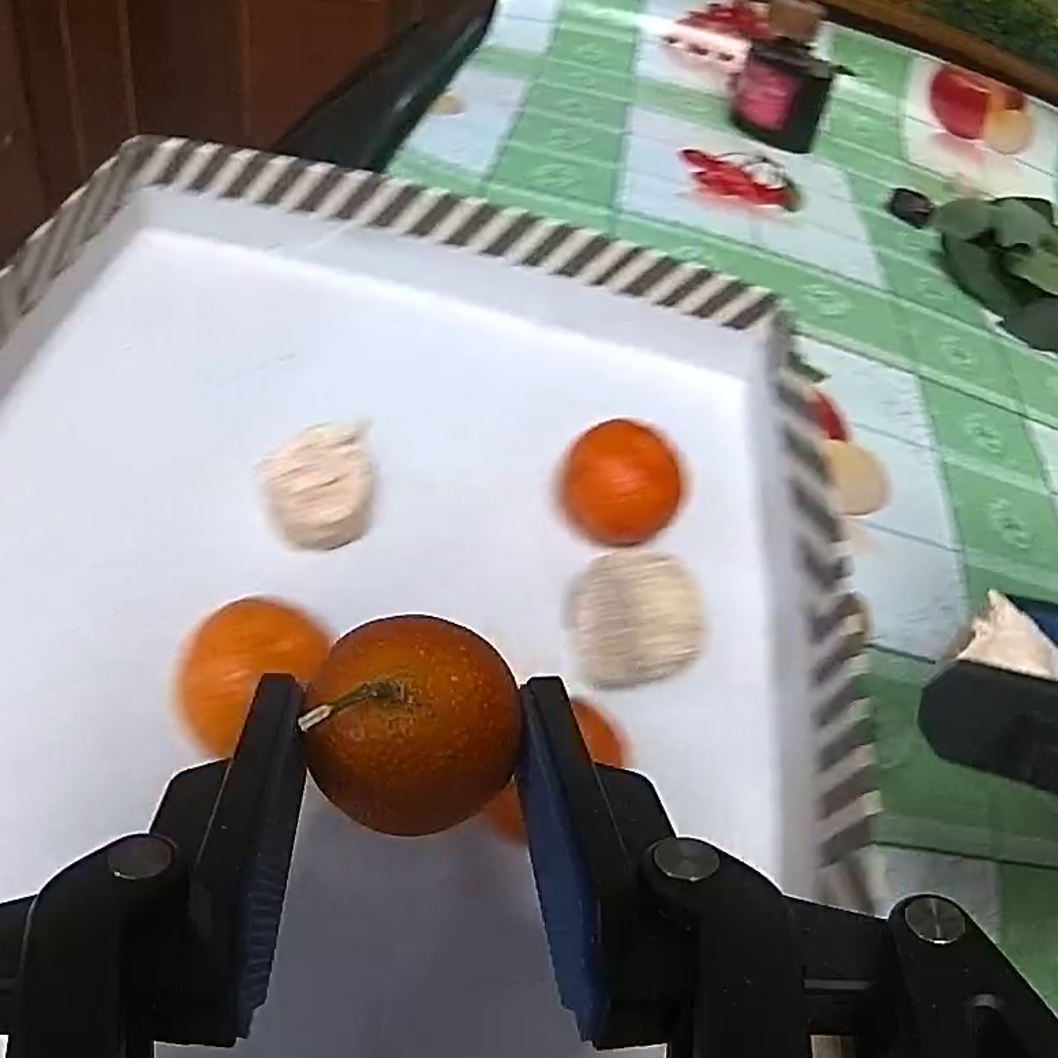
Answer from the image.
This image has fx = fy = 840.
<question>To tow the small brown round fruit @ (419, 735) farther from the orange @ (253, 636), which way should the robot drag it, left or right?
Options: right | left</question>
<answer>right</answer>
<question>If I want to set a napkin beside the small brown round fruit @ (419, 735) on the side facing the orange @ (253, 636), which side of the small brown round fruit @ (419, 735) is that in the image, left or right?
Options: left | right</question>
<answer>left</answer>
